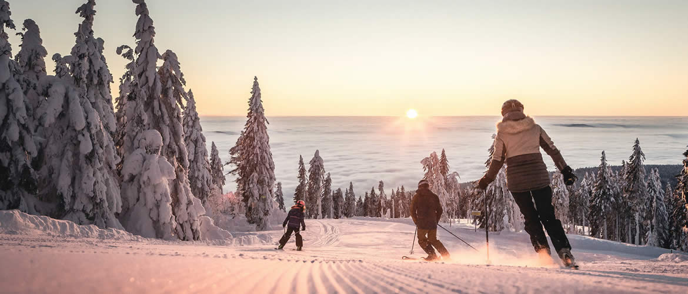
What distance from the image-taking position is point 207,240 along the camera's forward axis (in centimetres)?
1892

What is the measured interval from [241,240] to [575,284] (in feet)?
60.2

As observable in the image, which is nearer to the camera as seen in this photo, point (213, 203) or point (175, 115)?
point (175, 115)

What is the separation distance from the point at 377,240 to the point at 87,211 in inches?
591

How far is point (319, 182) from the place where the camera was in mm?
59469

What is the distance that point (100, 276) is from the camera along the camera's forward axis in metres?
3.25

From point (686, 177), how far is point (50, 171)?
102ft

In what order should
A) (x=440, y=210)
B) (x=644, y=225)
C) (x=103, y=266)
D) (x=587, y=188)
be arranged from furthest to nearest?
(x=587, y=188) > (x=644, y=225) > (x=440, y=210) > (x=103, y=266)

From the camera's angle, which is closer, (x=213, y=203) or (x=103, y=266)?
(x=103, y=266)

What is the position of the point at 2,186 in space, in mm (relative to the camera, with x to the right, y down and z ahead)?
(-12508, 1430, 13211)

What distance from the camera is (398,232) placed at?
26766 millimetres

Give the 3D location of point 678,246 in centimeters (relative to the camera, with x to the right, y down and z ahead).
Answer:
(3805, 1132, 4103)

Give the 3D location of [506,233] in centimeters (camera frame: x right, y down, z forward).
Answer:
(1395, 747, 3111)

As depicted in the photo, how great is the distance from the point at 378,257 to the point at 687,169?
1942 cm

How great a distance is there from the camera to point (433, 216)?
8609 millimetres

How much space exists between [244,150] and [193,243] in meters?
18.1

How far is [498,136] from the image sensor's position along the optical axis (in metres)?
6.02

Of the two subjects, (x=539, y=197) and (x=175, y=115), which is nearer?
(x=539, y=197)

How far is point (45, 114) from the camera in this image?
14594 millimetres

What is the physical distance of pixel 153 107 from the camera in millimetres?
18188

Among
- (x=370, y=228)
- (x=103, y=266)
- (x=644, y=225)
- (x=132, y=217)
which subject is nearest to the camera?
(x=103, y=266)

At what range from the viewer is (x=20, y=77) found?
14211 millimetres

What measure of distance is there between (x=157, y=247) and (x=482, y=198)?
34979 millimetres
